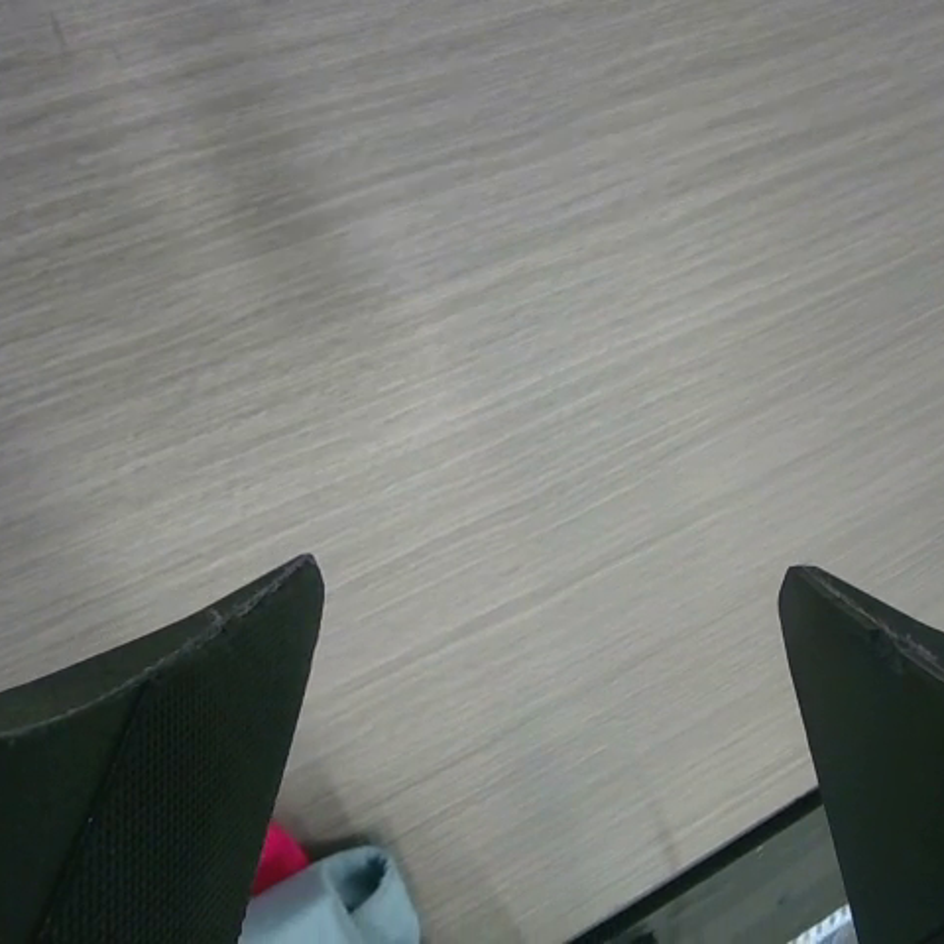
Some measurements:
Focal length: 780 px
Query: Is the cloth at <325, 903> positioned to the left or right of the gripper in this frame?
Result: The cloth at <325, 903>? left.
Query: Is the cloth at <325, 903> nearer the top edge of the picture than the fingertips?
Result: No.
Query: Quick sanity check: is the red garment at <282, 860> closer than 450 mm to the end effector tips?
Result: Yes.
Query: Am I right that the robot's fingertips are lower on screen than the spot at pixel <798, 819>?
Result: No.
